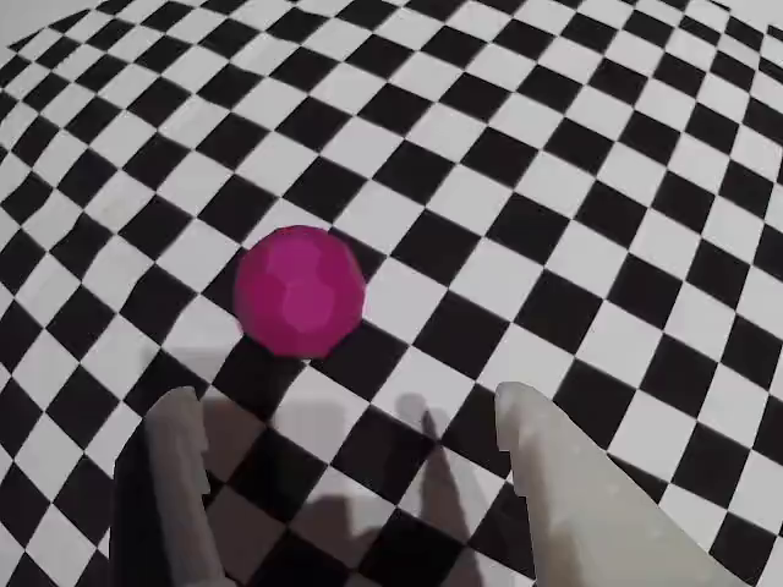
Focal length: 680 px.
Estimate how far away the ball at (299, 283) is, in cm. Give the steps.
True span ≈ 3.3 cm
Endpoints: (289, 358), (308, 227)
Span in pixels = √((308 - 289)² + (358 - 227)²) = 132 px
Distance = focal length · true span / span in pixels = 680 · 3.3 / 132 = 17.0 cm
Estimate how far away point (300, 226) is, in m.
0.166
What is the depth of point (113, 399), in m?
0.170
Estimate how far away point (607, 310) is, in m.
0.189
